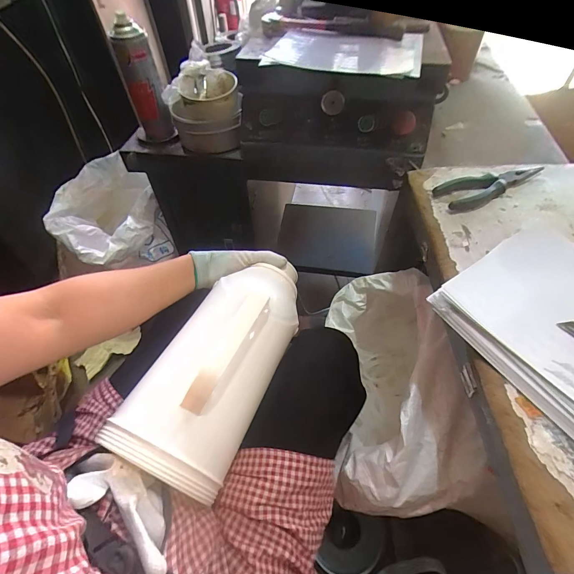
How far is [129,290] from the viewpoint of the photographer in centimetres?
42.8

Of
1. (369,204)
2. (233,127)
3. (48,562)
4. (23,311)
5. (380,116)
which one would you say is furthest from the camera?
(369,204)

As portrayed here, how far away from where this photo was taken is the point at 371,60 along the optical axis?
24.51 inches

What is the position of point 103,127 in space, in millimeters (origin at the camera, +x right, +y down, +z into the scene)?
(-850, -740, 1501)

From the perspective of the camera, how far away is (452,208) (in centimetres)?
47.1

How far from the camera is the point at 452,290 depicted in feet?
1.182

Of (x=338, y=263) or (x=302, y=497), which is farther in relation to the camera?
(x=338, y=263)

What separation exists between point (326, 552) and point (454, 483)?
1.391 feet

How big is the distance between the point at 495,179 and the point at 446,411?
0.352 metres

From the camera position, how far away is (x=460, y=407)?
0.455 m

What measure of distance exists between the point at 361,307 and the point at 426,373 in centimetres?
23.0

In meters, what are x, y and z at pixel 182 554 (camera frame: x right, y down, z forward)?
(-0.101, 0.259, 0.313)

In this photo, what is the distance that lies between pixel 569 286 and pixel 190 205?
29.02 inches

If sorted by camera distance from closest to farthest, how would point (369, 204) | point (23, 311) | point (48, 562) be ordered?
point (48, 562) → point (23, 311) → point (369, 204)

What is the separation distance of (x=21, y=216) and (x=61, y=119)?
0.512m

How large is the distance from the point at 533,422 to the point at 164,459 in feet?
1.170

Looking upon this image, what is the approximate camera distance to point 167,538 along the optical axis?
31.2cm

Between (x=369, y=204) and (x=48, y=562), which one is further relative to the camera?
(x=369, y=204)

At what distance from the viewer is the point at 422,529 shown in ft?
2.184

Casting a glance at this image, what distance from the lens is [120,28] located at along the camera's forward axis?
0.575m

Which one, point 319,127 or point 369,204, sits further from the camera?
point 369,204

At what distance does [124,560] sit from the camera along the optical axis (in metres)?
0.272

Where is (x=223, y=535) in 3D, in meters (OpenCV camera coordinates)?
(-0.072, 0.282, 0.367)
